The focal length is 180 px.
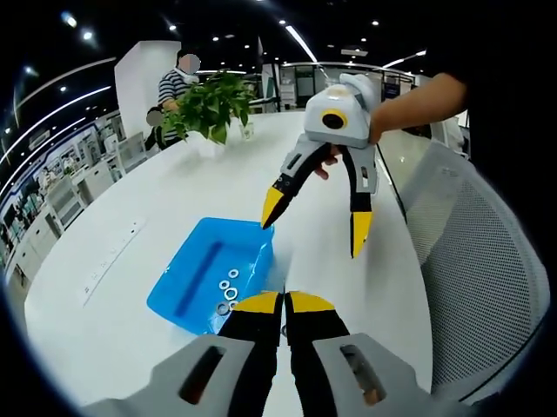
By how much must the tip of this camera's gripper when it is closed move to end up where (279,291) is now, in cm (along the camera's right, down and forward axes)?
(-0.7, 4.8, 10.7)

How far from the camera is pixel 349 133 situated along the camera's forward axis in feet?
0.584

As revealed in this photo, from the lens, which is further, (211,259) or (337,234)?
(337,234)

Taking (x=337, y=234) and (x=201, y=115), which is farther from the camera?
(x=201, y=115)

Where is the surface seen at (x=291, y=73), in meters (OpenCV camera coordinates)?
(0.300, -4.643, 5.012)

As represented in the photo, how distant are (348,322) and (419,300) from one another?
0.361ft

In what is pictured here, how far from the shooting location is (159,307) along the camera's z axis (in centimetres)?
16.3

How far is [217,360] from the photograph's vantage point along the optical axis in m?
0.046

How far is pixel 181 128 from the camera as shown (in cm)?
56.2

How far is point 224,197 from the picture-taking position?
0.420 m

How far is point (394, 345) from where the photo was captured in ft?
0.454

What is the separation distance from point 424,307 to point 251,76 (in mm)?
6121

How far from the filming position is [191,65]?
1.002m

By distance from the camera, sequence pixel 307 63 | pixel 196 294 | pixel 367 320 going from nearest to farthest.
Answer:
1. pixel 367 320
2. pixel 196 294
3. pixel 307 63

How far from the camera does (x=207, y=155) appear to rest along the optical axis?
0.696 m

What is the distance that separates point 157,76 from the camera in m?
1.933

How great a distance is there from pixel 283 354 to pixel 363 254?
18.2 cm

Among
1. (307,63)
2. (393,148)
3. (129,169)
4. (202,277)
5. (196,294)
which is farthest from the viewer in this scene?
(307,63)

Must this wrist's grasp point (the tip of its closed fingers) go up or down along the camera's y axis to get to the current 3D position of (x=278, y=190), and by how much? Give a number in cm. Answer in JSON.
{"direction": "up", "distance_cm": 8.1}

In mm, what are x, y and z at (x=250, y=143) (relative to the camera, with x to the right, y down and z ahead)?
(-141, -290, 767)

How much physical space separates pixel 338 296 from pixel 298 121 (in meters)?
1.200

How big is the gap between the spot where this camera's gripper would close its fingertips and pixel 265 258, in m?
0.120

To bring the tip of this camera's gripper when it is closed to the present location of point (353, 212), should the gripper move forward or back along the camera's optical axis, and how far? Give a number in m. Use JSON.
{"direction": "forward", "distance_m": 0.068}

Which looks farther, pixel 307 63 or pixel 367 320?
pixel 307 63

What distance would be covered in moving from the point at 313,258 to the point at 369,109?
0.214 meters

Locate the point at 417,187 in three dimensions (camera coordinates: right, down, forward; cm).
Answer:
(29.2, -4.8, 31.8)

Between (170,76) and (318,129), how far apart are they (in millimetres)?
1509
